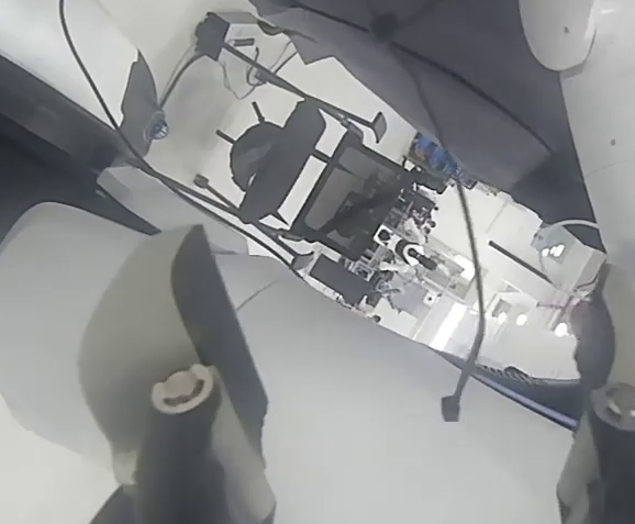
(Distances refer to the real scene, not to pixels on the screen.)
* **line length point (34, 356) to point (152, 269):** 38.7 cm
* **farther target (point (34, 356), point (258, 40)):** point (258, 40)
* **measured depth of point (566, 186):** 52.1 cm
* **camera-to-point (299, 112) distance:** 186.6 cm
